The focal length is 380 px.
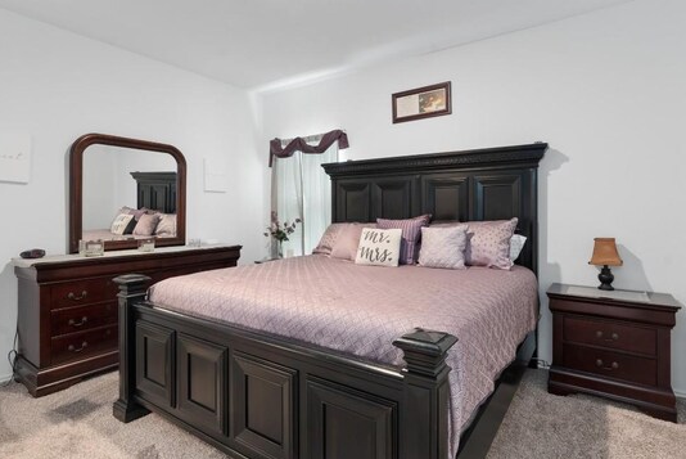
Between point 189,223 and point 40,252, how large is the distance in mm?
1386

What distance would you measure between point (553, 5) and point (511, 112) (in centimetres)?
78

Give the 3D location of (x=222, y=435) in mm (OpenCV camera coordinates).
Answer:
(-564, 966, 1814)

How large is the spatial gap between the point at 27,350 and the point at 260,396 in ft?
7.25

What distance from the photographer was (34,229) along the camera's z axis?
9.68 ft

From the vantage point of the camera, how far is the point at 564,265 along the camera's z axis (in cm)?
293

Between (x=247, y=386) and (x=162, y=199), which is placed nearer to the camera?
(x=247, y=386)

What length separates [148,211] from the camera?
3656mm

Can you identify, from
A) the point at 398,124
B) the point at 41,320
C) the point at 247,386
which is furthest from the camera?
the point at 398,124

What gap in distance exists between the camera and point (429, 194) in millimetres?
3428

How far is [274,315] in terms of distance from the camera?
1666 mm

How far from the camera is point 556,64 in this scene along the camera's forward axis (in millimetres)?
2947

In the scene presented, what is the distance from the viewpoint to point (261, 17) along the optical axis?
114 inches

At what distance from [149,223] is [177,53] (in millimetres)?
1622

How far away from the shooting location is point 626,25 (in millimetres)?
2680

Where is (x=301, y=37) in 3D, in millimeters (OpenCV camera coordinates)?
(-356, -1638, 3230)

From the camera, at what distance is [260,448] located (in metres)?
1.66

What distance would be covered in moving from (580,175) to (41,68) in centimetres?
423

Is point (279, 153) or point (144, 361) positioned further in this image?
point (279, 153)

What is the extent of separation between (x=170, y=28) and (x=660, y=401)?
4.30 metres

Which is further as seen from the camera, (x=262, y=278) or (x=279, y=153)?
(x=279, y=153)

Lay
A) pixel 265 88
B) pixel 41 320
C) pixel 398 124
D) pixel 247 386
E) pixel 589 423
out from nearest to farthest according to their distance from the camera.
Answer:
pixel 247 386, pixel 589 423, pixel 41 320, pixel 398 124, pixel 265 88

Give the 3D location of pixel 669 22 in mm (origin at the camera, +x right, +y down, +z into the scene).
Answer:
(2225, -1408, 2542)
